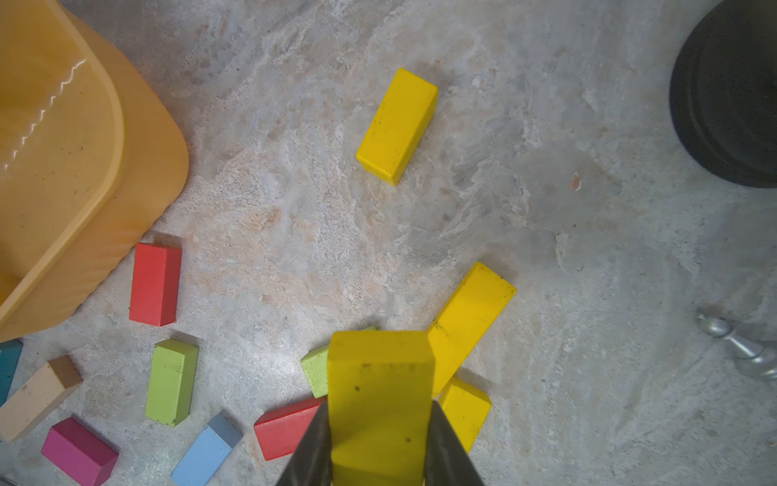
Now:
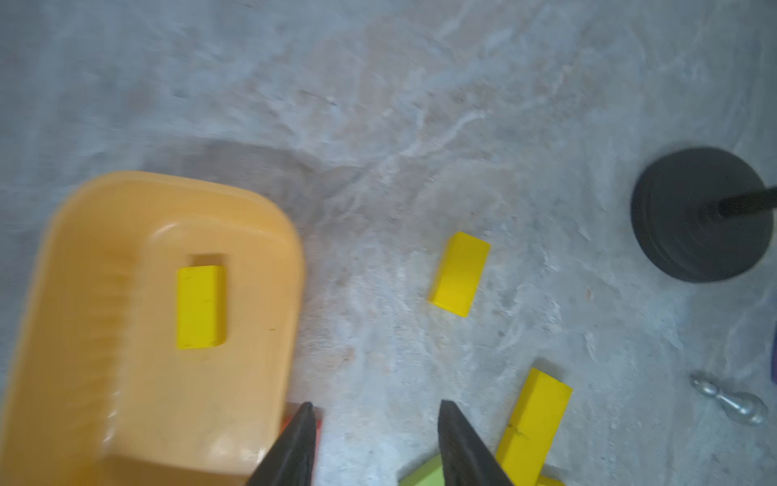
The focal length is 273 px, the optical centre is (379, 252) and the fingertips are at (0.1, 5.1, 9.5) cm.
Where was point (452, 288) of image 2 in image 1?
[379, 139]
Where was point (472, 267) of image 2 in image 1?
[408, 115]
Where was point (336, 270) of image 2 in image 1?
[269, 121]
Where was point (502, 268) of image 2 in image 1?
[464, 137]
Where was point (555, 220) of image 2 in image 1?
[551, 78]
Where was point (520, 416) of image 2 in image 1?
[445, 309]
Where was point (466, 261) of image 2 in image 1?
[402, 106]
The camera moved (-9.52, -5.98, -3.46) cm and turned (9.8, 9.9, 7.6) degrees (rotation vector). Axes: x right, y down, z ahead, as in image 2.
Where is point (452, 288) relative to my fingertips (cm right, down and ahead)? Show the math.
Match in image 1: (379, 139)
Lens distortion: small
With the camera's turn undone = (379, 139) rotated by (-9.8, -9.9, -7.6) degrees = (321, 193)
Shift in x = 321 - 452 = -131 px
Pixels from centre = 321 - 379 = -58 px
Depth = (focal length · move right - pixels from centre · move ahead) / shift = (273 · (-9.52) - (-58) · (-3.46)) / (-131) = (-2598.96 - 200.68) / (-131) = -2799.64 / (-131) = 21.4 cm
Right of the camera ≈ 5.8 cm
Down from the camera ≈ 2.6 cm
From the fingertips = (right, down, depth) - fingertips = (5.8, 2.6, 21.4) - (0.1, 5.1, 9.5) = (5.7, -2.5, 11.9) cm
Between the fingers? no
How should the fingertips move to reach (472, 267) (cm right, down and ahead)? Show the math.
Match in image 1: (408, 115)
Lens distortion: small
With the camera's turn undone = (408, 115) rotated by (-9.8, -9.9, -7.6) degrees = (346, 170)
Shift in x = 346 - 472 = -126 px
Pixels from centre = 346 - 379 = -33 px
Depth = (focal length · move right - pixels from centre · move ahead) / shift = (273 · (-9.52) - (-33) · (-3.46)) / (-126) = (-2598.96 - 114.18) / (-126) = -2713.14 / (-126) = 21.5 cm
Right of the camera = (x - centre x) · depth / focal length = (472 - 379) · 21.5 / 273 = 7.3 cm
Down from the camera = (y - centre y) · depth / focal length = (267 - 252) · 21.5 / 273 = 1.2 cm
From the fingertips = (right, down, depth) - fingertips = (7.3, 1.2, 21.5) - (0.1, 5.1, 9.5) = (7.2, -3.9, 12.0) cm
Between the fingers? no
